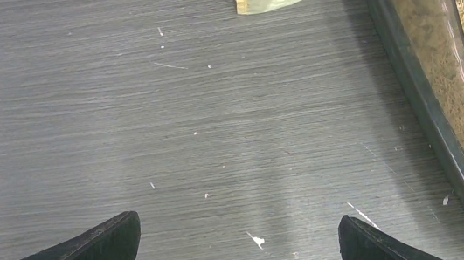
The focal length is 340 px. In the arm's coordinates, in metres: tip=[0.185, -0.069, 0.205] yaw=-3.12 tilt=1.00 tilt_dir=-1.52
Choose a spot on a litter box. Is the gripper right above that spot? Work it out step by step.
Litter box: pixel (412, 5)
Where the gripper would land: (247, 220)
Gap right in the image ≈ 0.135 m
Gap up in the image ≈ 0.176 m
Image right, in the arm's axes = (cos(yaw), sin(yaw)) = (cos(-3.12), sin(-3.12)) = (-1.000, -0.022)
Image up, in the arm's axes = (-sin(yaw), cos(yaw)) = (0.022, -1.000)
Move = gap right × image right + gap up × image up = 0.135 × (-1.000, -0.022) + 0.176 × (0.022, -1.000) = (-0.131, -0.179) m
Target = tip + move = (0.185, -0.069) + (-0.131, -0.179) = (0.054, -0.248) m
Length of the move = √((-0.131)² + (-0.179)²) = 0.222 m
Lined up (within 0.02 m)? 0.222 ≥ 0.02, so no
